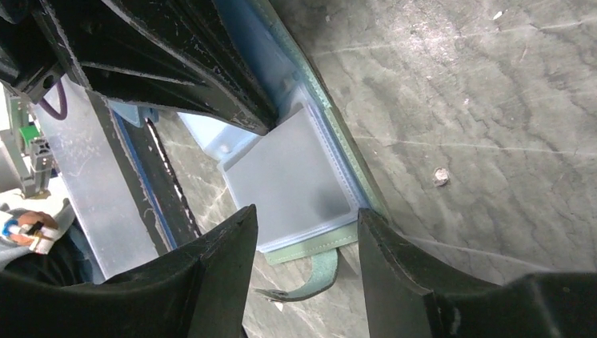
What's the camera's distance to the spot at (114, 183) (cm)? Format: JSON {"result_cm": 42.9}
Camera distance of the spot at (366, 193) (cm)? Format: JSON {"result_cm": 14.7}
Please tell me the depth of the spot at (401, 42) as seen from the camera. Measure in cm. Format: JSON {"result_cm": 11.8}
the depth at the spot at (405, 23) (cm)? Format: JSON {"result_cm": 11.6}
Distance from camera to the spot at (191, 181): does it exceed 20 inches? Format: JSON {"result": false}
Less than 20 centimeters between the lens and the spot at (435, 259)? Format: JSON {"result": true}
